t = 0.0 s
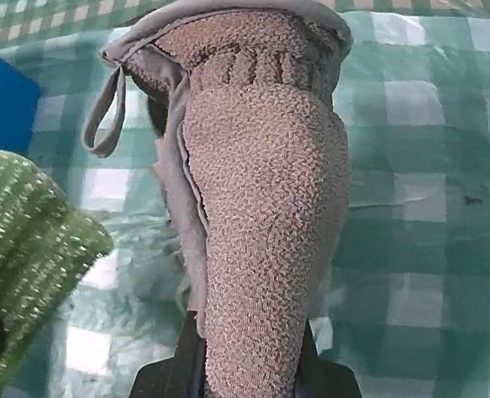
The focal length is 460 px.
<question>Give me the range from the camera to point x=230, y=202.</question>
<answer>100 mm</answer>
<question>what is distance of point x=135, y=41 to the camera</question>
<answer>129 mm</answer>
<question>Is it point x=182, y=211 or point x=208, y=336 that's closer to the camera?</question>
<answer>Point x=208, y=336</answer>
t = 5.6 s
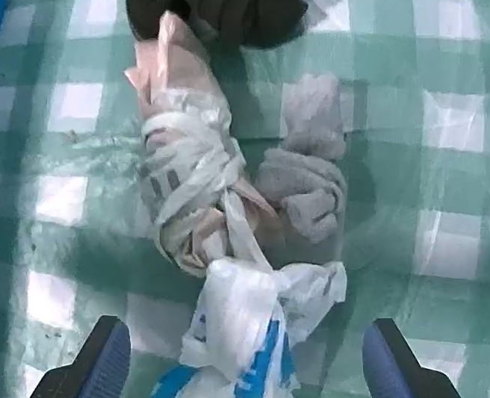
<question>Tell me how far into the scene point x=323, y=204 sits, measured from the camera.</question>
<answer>182 mm</answer>
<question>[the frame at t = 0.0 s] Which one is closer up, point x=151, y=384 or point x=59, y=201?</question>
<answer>Point x=151, y=384</answer>
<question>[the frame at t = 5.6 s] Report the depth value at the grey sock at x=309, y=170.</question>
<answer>187 mm</answer>
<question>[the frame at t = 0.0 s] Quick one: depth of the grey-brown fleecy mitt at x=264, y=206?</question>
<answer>97 mm</answer>
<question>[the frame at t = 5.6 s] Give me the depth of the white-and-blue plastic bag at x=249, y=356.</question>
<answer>168 mm</answer>
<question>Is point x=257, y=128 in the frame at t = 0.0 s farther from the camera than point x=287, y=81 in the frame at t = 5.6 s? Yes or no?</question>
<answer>No</answer>
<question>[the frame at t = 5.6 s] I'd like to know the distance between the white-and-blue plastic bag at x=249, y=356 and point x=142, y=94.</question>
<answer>122 mm</answer>
